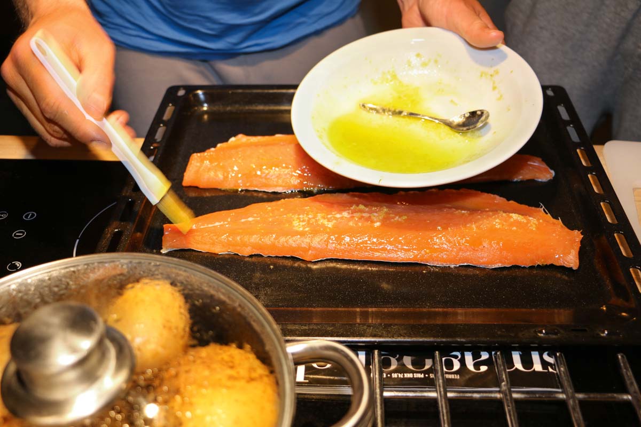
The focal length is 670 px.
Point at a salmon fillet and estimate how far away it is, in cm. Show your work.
Position in the image: (387, 231)
Edges: (166, 228), (579, 234)
Apparent size = sqrt((579 - 166)**2 + (234 - 228)**2) = 413 px
Physical size ~ 36.6 cm
Depth = focal length * physical size / apparent size = 670 * 36.6 / 413 = 59.4 cm
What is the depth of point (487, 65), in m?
0.653
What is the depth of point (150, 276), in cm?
39.4
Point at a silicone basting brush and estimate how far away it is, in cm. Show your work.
Position in the image: (115, 135)
Edges: (34, 36), (188, 230)
Apparent size = sqrt((188 - 34)**2 + (230 - 36)**2) = 248 px
Physical size ~ 19.9 cm
Depth = focal length * physical size / apparent size = 670 * 19.9 / 248 = 53.8 cm
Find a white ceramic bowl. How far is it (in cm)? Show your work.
Position in the image: (428, 76)
Edges: (294, 100), (541, 95)
Apparent size = sqrt((541 - 294)**2 + (100 - 95)**2) = 247 px
Physical size ~ 24.2 cm
Depth = focal length * physical size / apparent size = 670 * 24.2 / 247 = 65.6 cm
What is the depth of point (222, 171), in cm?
65.5
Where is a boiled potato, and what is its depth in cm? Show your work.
Position in the image: (151, 321)
Edges: (132, 283), (170, 360)
Apparent size = sqrt((170 - 132)**2 + (360 - 283)**2) = 86 px
Physical size ~ 4.8 cm
Depth = focal length * physical size / apparent size = 670 * 4.8 / 86 = 37.4 cm
